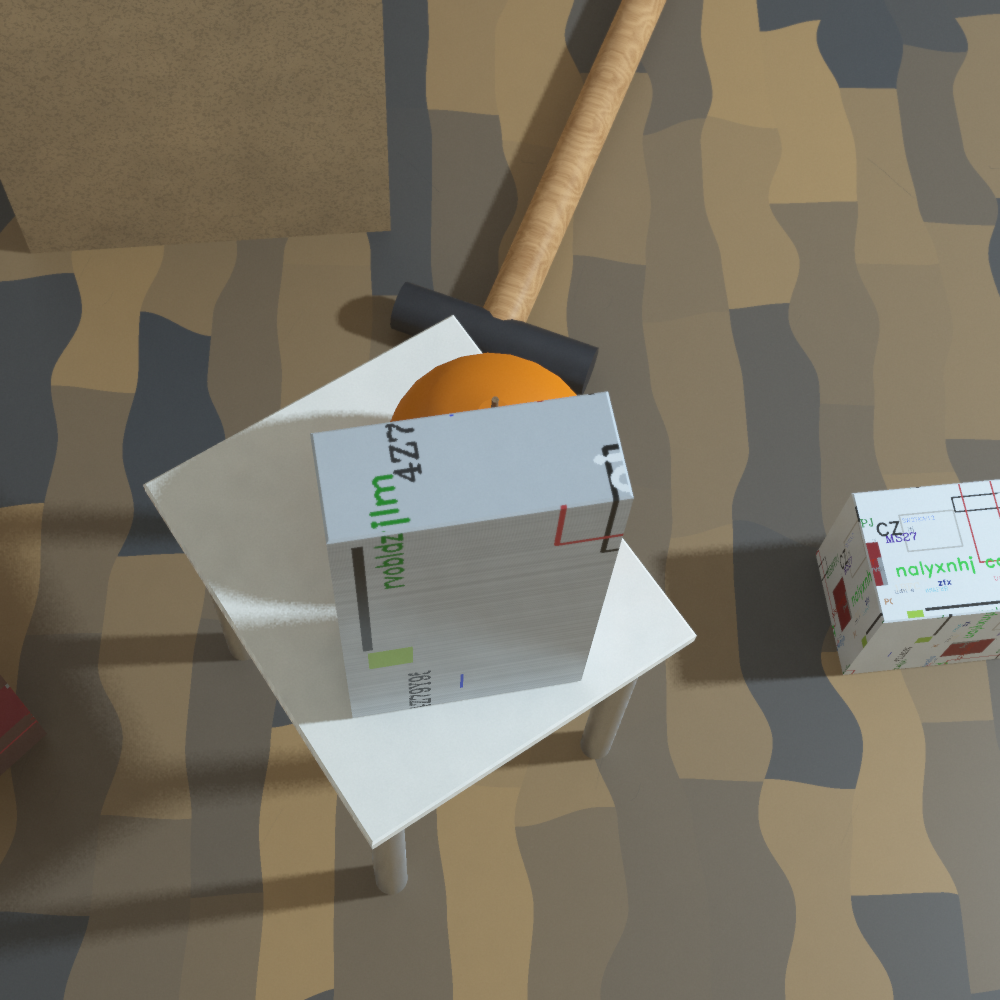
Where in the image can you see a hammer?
[546,221]

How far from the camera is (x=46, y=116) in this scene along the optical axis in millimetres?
751

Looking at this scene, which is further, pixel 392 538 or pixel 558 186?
pixel 558 186

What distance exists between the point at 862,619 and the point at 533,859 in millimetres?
193

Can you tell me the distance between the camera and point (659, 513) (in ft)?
2.628

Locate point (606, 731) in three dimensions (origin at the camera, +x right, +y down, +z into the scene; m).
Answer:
(0.049, 0.106, 0.701)

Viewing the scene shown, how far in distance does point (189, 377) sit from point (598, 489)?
0.443 m

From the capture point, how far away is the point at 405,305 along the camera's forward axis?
2.686 ft

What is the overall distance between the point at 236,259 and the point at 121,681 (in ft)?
0.820

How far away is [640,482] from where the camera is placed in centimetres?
80.8

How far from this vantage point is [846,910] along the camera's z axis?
71.8 cm

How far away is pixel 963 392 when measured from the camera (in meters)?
0.840

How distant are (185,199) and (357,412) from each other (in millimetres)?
261

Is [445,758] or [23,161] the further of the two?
[23,161]

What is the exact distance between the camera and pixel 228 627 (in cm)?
71.6

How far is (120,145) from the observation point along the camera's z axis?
77.7 centimetres

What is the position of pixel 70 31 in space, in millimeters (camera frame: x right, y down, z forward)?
(-196, -214, 701)
